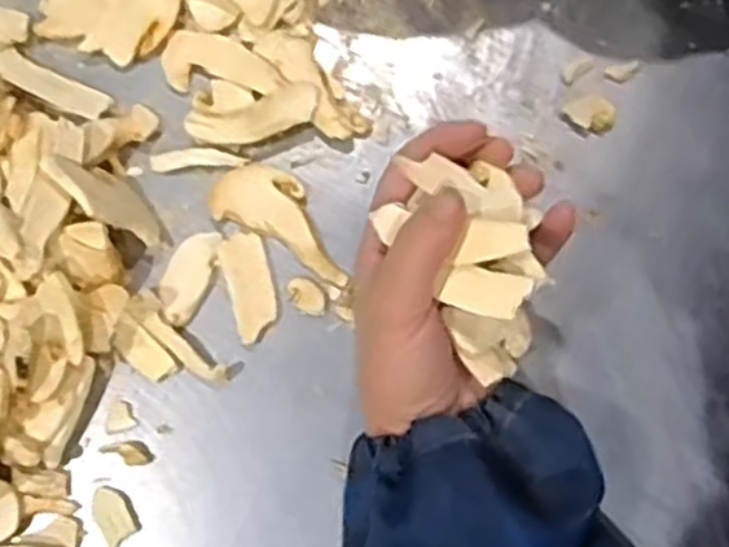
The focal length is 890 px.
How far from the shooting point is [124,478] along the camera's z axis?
1.303ft

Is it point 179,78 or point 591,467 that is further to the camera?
point 179,78

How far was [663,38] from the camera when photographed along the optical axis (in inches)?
16.75

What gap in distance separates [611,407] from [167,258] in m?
0.214

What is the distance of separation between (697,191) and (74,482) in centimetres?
31.3

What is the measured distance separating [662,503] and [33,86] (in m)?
0.346

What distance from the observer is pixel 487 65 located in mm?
428

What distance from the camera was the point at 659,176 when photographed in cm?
41.1

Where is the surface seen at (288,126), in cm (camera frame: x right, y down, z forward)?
(-3.6, -6.9, 41.6)

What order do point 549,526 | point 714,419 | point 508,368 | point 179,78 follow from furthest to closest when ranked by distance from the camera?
point 179,78
point 714,419
point 508,368
point 549,526

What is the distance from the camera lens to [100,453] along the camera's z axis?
0.398m

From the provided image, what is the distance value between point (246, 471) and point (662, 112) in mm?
257

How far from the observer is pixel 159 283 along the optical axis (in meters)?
0.409

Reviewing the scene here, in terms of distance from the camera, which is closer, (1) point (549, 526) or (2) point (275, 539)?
(1) point (549, 526)

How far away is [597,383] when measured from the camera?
39.9cm

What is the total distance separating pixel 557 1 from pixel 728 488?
242mm

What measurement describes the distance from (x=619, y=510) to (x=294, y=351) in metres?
0.161

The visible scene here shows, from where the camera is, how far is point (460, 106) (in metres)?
0.425

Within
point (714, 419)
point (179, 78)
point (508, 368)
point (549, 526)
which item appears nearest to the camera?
point (549, 526)

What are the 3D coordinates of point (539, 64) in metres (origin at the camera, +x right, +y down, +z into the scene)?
(0.085, -0.101, 0.425)

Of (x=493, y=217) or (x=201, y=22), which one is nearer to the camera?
(x=493, y=217)

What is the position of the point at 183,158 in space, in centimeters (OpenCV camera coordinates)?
(-8.5, -5.4, 42.3)

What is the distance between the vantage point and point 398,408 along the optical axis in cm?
33.5
